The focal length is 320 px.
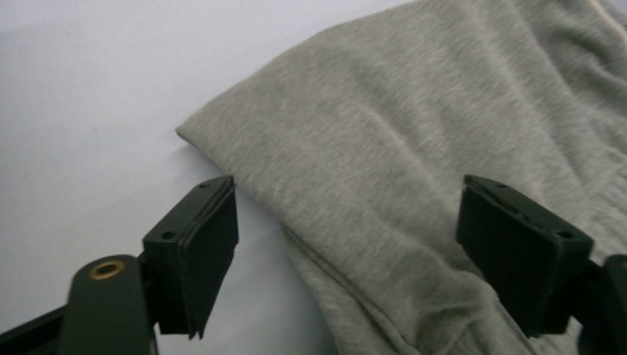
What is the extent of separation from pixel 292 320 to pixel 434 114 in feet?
0.364

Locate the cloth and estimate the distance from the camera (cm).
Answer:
[385, 133], 14.9 cm

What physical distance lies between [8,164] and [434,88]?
0.202 metres

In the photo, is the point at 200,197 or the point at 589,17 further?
the point at 589,17

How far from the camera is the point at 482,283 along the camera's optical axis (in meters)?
0.094

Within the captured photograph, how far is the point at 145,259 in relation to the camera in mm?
66

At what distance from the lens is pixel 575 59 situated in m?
0.161

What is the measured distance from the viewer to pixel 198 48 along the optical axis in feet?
0.607

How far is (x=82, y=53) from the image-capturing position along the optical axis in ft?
0.578

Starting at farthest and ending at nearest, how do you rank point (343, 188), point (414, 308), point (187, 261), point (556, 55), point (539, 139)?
point (556, 55) → point (539, 139) → point (343, 188) → point (414, 308) → point (187, 261)

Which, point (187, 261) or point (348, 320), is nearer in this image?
point (187, 261)

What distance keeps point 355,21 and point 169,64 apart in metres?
0.109

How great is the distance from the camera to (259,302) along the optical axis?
0.127 metres

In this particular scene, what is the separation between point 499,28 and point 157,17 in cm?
19.7

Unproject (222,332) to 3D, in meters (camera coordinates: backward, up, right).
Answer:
(-0.121, -0.059, -0.035)

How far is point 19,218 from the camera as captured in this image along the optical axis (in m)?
0.134

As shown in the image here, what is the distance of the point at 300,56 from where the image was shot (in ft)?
0.555

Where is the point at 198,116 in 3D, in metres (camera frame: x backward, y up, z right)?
(-0.145, 0.028, -0.052)
